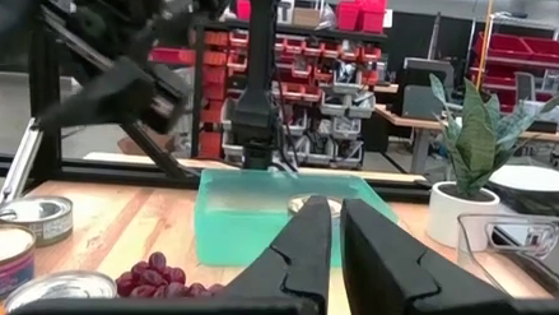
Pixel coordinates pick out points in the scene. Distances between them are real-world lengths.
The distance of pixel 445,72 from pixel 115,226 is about two hundred twenty-nine centimetres.
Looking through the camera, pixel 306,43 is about two hundred twenty-five centimetres away.
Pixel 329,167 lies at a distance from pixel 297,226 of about two hundred twenty-seven centimetres.
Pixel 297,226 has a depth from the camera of eight centimetres.
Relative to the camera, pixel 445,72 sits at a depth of two hundred forty-one centimetres.
